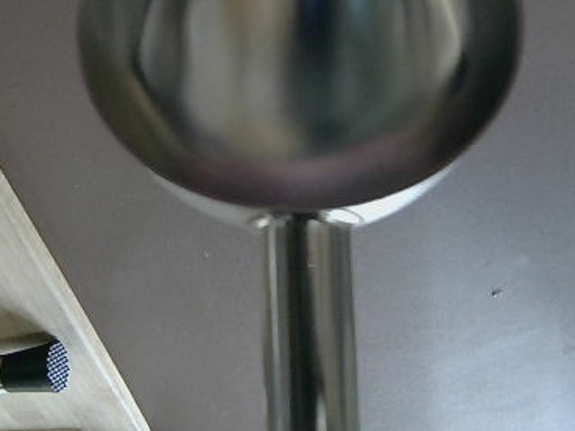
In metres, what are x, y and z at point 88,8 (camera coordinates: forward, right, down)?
(0.141, -0.040, -0.042)

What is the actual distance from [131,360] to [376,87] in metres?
0.438

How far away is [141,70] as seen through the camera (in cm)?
12.9

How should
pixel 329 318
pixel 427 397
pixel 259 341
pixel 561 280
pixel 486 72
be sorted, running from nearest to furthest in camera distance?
pixel 329 318, pixel 486 72, pixel 561 280, pixel 259 341, pixel 427 397

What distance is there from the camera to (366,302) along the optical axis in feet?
1.610

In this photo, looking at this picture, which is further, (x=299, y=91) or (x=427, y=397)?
(x=427, y=397)

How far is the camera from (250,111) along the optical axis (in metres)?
0.123

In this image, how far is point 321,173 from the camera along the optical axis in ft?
0.399

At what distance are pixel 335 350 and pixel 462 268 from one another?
37.4cm

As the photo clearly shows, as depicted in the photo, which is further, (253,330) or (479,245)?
(253,330)

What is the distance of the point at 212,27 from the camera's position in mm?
126

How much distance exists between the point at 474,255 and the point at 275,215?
36.5cm

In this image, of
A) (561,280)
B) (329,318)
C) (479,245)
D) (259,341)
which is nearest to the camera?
(329,318)

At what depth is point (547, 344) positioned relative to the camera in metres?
0.539

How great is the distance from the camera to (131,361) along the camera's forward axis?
0.526m

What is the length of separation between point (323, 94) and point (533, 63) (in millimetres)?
267

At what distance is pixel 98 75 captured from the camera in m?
0.135

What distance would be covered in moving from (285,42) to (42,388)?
0.398m

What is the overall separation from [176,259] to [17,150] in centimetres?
12.1

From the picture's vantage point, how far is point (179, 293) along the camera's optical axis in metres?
0.472

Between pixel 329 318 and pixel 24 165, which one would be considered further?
pixel 24 165

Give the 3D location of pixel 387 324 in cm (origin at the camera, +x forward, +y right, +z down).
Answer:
(51.1, 6.9, 7.5)

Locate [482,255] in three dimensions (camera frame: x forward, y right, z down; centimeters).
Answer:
(46.2, 12.2, 2.5)
